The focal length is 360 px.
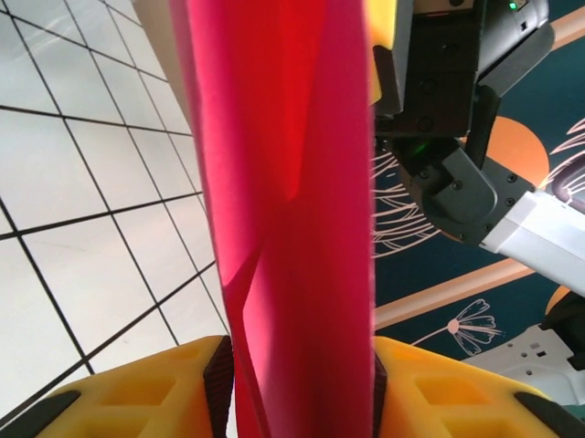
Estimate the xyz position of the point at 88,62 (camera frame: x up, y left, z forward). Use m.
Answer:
(0.183, 0.234, 0.413)

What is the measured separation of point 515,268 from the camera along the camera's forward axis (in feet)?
2.18

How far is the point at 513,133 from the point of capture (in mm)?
566

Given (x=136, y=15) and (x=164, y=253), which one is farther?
(x=136, y=15)

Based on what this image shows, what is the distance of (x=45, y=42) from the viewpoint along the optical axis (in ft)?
1.18

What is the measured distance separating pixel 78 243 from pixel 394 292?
22.22 inches

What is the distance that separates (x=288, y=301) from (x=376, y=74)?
8.2 centimetres

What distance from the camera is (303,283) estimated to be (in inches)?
2.63

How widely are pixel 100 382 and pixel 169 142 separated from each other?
0.50m

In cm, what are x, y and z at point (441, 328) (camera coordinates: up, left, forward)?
(-21.1, -29.5, 70.1)

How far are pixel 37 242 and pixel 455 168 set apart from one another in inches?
11.60

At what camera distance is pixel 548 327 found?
0.37m

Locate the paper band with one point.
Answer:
(292, 182)

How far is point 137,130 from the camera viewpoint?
17.93 inches

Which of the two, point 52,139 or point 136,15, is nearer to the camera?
point 52,139

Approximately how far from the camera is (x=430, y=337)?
0.71 metres

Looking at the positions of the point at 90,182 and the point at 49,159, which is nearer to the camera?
the point at 49,159

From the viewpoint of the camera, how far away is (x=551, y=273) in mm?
279
